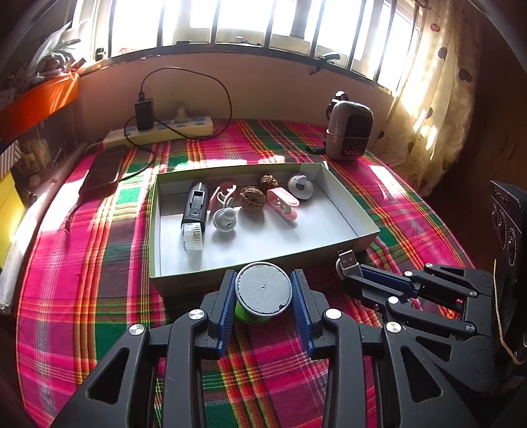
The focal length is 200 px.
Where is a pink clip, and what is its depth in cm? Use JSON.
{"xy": [280, 200], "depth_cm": 24.5}
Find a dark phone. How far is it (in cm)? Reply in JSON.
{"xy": [101, 180], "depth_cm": 23.8}
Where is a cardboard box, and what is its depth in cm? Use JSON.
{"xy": [332, 222], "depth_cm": 26.2}
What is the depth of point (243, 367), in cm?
13.0
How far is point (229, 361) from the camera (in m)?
0.133
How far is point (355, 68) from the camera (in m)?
0.501
